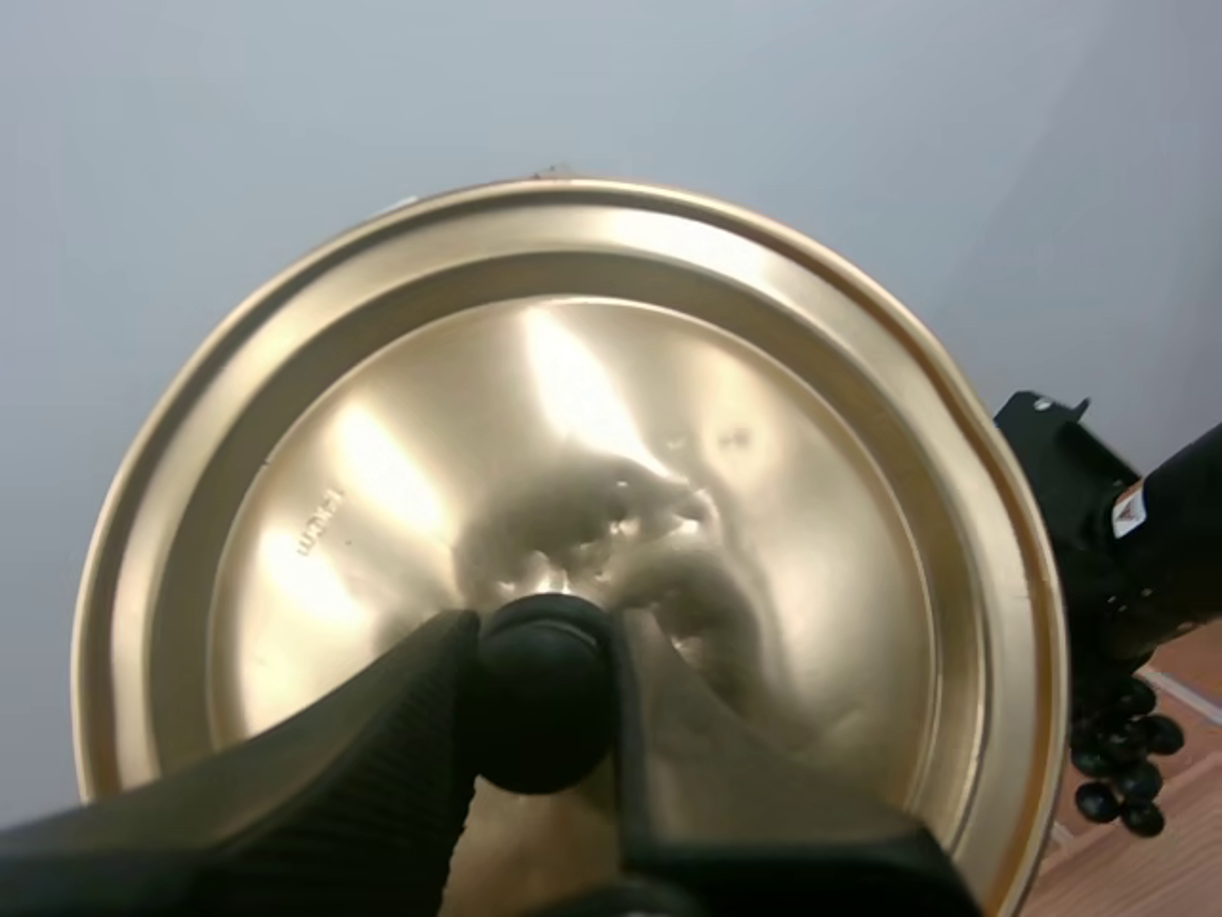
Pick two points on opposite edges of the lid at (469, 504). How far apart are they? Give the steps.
Physical size: about 16.6 cm
Edges: (125, 461), (1053, 577)
Apparent size = sqrt((1053 - 125)^2 + (577 - 461)^2) = 935 px
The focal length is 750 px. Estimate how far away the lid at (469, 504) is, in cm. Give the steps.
Depth = focal length * physical size / apparent size = 750 * 16.6 / 935 = 13.3 cm
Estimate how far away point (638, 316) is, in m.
0.142
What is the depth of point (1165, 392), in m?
0.601
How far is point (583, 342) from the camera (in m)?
0.143
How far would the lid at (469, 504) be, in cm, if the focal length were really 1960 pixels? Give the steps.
Depth = focal length * physical size / apparent size = 1960 * 16.6 / 935 = 34.8 cm
